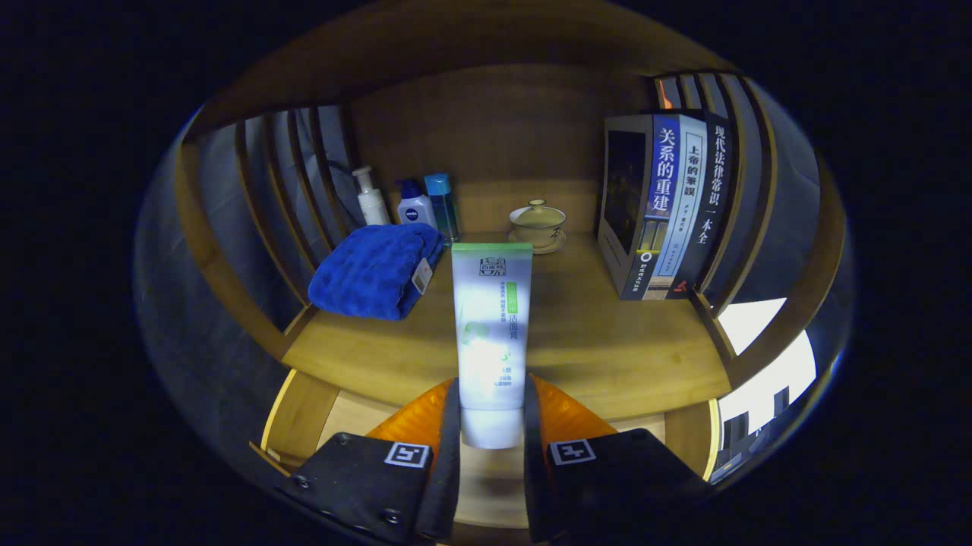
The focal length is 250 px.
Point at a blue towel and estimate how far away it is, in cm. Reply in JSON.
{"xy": [362, 287], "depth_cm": 27.8}
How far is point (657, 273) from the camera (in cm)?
25.0
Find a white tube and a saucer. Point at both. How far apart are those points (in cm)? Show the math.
White tube: at (494, 264), depth ≈ 11.6 cm
Saucer: at (558, 243), depth ≈ 37.9 cm
Offset across the image ≈ 11.9 cm
Depth offset = 37.9 − 11.6 = 26.3 cm
Straight-line distance = √(offset across the image² + depth offset²) = √(11.9² + 26.3²) = 28.9 cm
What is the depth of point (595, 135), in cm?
31.0
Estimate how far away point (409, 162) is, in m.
0.384
